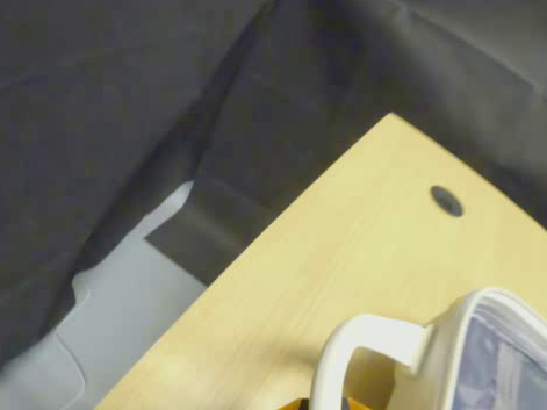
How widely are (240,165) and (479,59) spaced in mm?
741

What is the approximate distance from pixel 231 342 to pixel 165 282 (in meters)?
0.81

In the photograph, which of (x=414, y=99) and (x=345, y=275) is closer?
(x=345, y=275)

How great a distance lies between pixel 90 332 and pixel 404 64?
1058 mm

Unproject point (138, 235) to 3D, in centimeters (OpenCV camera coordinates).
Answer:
(-41.4, 9.4, 108.1)

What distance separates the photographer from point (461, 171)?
0.60 m

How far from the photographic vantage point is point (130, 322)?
88.2 centimetres

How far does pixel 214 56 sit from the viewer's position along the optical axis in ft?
2.64

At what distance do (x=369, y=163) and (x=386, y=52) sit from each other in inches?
17.93

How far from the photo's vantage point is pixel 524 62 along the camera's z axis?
61.8 centimetres

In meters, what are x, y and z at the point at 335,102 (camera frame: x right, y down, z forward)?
(0.147, -0.296, 0.898)

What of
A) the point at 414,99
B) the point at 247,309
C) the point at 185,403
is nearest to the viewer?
the point at 185,403

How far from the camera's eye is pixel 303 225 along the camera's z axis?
372 mm

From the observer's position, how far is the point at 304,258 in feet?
1.12

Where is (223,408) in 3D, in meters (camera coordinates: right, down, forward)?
(-0.039, 0.152, 0.214)

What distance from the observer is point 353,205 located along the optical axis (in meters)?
0.42

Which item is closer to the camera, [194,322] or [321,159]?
[194,322]

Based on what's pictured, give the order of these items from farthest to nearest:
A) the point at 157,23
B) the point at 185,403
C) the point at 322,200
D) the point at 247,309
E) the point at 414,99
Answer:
1. the point at 414,99
2. the point at 157,23
3. the point at 322,200
4. the point at 247,309
5. the point at 185,403

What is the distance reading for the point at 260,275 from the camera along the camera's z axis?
31.0 centimetres

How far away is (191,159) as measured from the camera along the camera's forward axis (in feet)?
3.68

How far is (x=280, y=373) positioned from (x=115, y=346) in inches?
29.50

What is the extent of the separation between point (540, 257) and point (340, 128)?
59.1 cm

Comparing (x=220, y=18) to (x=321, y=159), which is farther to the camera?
(x=321, y=159)
